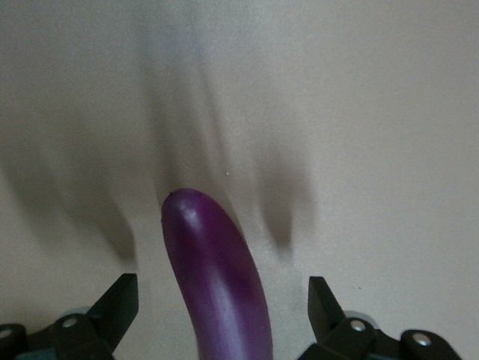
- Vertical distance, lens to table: 15.1 centimeters
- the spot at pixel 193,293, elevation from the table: 3.0 centimeters
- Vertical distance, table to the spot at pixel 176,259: 2.7 centimeters
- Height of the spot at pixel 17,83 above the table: 0.0 centimeters
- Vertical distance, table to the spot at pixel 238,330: 3.4 centimeters
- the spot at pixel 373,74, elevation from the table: 0.0 centimeters
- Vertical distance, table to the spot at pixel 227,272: 3.1 centimeters
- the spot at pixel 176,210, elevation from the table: 2.6 centimeters
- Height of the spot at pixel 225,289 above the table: 3.2 centimeters
